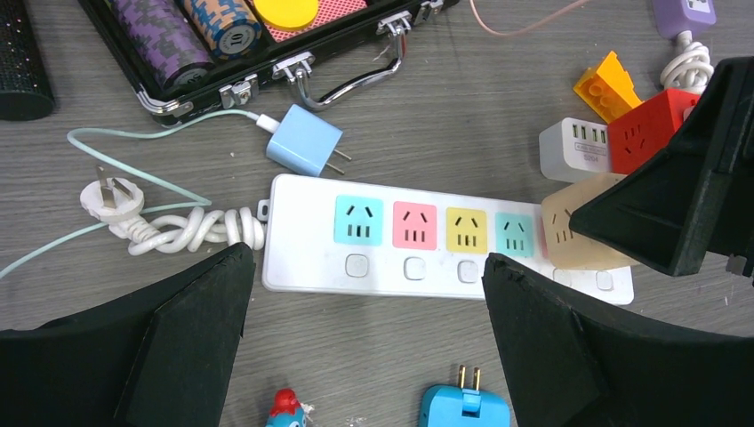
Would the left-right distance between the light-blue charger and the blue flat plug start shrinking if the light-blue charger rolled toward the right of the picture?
yes

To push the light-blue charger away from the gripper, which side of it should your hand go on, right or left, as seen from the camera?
right

